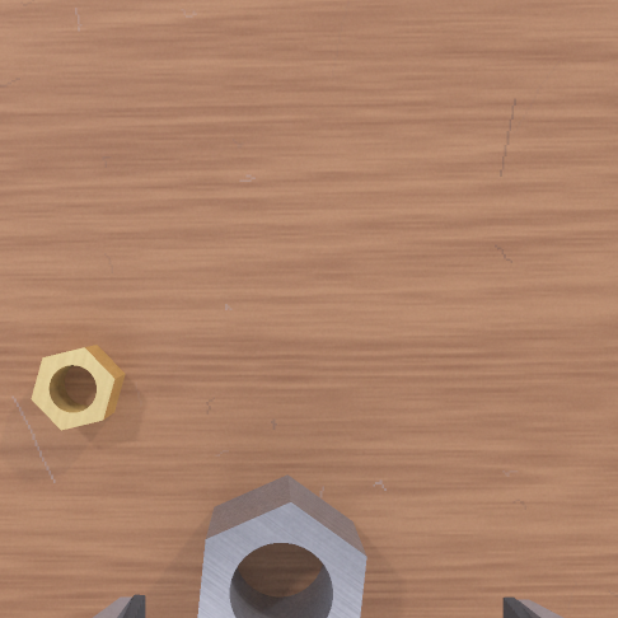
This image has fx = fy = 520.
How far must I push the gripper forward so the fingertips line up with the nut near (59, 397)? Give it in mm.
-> 12 mm
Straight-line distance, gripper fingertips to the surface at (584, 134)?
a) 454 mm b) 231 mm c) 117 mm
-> c) 117 mm
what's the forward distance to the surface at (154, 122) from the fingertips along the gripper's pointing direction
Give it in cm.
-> 1.6 cm
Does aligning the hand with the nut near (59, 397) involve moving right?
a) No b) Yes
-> a) No
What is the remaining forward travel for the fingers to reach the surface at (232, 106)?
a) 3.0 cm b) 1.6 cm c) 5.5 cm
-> b) 1.6 cm
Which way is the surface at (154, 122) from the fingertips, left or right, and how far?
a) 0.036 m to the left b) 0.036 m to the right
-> a) 0.036 m to the left
